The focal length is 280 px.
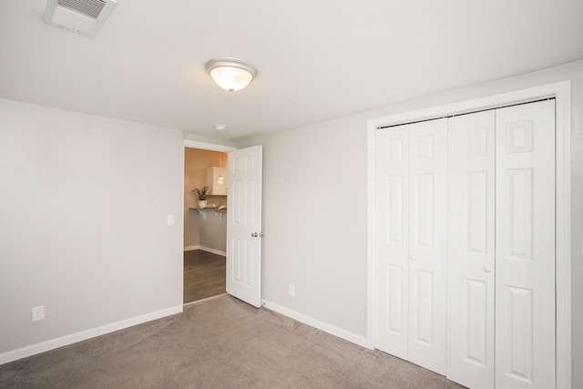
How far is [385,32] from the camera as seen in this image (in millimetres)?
1450

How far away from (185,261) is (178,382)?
424 centimetres

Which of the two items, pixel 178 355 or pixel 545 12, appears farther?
pixel 178 355

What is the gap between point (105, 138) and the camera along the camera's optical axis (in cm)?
302

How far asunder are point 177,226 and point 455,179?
317 centimetres

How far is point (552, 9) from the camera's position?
1.28 m

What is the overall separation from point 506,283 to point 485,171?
0.83m

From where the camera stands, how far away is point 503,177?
203 cm

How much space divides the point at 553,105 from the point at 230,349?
3.26 meters

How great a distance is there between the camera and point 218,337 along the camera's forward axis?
291cm

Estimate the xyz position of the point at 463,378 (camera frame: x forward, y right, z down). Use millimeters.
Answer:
(2188, 1357, 1455)

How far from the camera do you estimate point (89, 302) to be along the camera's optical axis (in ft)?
9.57

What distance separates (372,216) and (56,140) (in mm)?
3191

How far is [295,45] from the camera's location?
5.11 ft

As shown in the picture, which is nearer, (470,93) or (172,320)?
(470,93)

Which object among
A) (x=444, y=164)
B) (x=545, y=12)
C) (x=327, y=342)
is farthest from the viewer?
(x=327, y=342)

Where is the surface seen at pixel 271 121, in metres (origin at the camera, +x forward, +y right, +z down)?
(3.16, -0.22, -0.83)

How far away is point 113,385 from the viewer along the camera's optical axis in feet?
7.09

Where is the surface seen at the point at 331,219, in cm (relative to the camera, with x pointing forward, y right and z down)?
(304, 44, 27)

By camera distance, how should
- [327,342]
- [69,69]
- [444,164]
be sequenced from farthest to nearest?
[327,342] > [444,164] > [69,69]

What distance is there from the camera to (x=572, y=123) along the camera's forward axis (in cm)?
177

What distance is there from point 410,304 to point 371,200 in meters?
0.99
